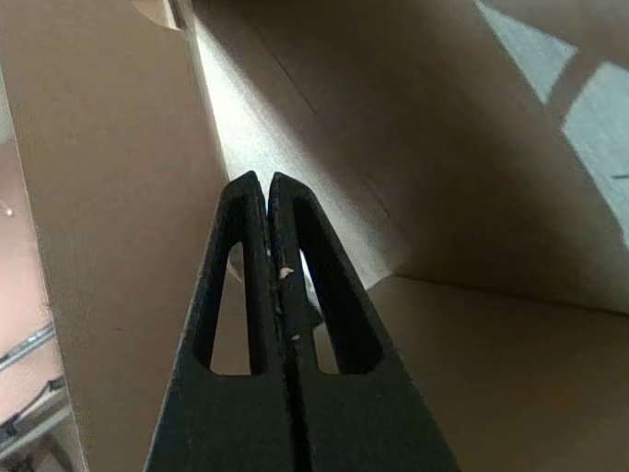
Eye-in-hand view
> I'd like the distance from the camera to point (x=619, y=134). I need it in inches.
6.1 in or so.
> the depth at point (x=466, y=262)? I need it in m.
Point (x=466, y=262) sits about 0.290 m away.
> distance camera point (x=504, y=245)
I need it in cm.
Estimated at 24.8 cm.
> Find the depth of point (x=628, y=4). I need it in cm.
The camera is 12.9 cm from point (x=628, y=4).
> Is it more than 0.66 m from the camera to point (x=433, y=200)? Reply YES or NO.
NO.
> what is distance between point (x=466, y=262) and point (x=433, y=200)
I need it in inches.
Just about 1.4 in.
